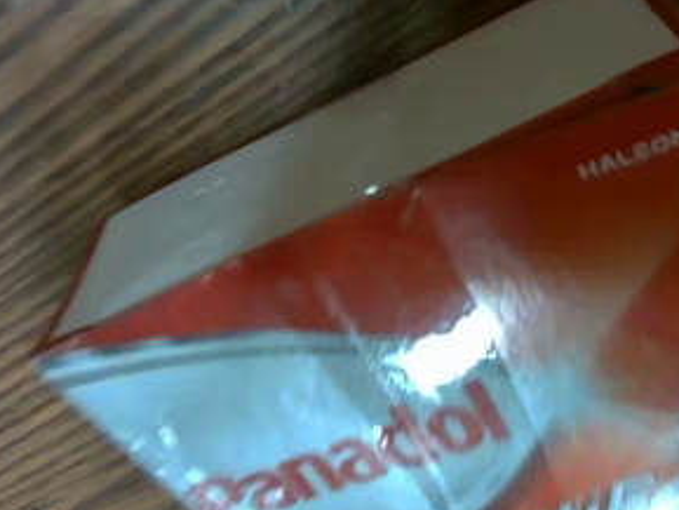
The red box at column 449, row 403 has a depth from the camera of 7.7 centimetres.
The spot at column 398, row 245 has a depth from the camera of 6.8 centimetres.
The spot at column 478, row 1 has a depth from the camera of 8.3 centimetres.
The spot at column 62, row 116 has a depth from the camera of 9.7 centimetres.
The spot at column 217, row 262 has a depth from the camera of 7.5 centimetres.
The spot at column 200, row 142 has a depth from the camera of 9.7 centimetres.
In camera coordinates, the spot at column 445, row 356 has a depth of 7.4 centimetres.
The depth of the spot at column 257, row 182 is 8.5 centimetres.
